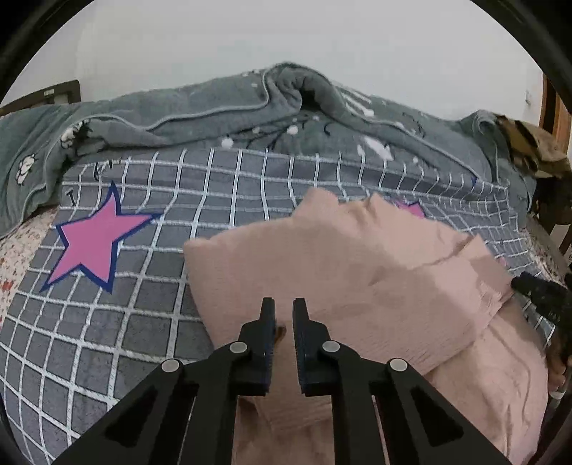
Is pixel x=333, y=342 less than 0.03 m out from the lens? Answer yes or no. No
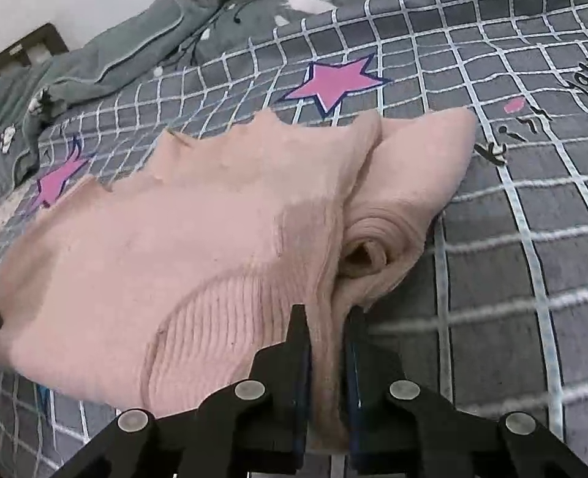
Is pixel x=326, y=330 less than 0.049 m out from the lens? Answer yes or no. No
